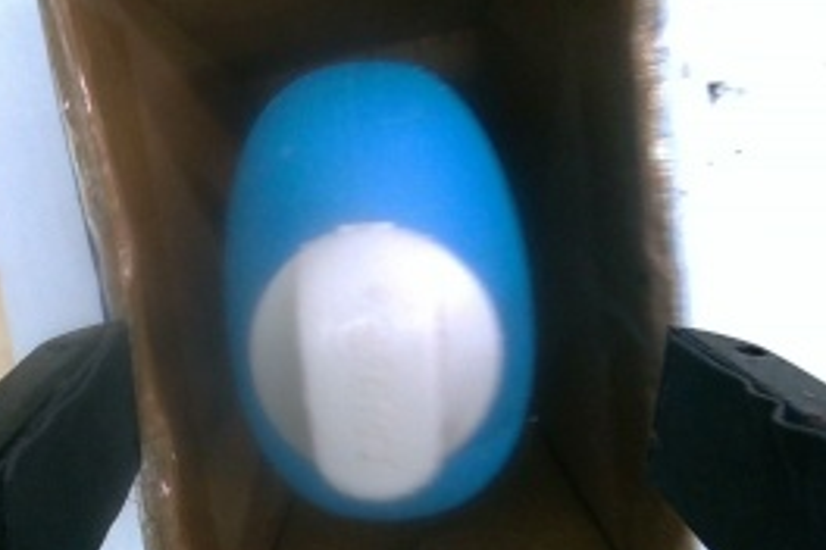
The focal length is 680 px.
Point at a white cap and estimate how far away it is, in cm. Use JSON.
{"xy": [373, 364], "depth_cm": 8.2}
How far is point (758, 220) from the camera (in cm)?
26.1
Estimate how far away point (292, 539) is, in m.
0.18
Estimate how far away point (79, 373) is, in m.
0.08
